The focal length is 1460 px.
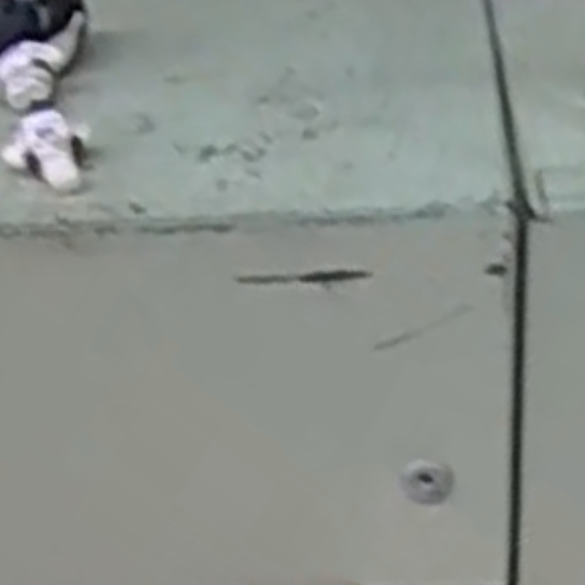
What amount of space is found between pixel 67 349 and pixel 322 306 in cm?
3.8

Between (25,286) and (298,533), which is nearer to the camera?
(25,286)

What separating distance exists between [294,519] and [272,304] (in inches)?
1.61

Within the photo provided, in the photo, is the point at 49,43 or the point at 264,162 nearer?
the point at 264,162

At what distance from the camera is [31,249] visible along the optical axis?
0.206m

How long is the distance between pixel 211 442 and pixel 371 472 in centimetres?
2.5

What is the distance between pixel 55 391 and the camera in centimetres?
22.0

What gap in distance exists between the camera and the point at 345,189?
0.676 ft

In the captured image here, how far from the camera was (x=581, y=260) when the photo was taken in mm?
204

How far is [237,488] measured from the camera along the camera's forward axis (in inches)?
9.04

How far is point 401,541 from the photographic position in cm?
23.1

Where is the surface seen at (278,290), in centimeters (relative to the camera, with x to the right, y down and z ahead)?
(-0.2, 0.0, 20.8)

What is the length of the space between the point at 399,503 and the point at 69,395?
0.177ft

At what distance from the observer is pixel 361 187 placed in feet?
0.678

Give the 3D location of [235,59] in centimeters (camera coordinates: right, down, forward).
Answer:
(-0.9, -3.8, 24.6)

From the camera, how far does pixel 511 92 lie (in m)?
0.230

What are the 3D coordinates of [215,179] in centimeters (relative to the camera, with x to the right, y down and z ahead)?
(-1.1, -1.6, 21.1)

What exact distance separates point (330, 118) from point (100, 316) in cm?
4.7

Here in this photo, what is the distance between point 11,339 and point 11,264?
13 millimetres

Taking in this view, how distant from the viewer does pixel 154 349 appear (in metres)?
0.215
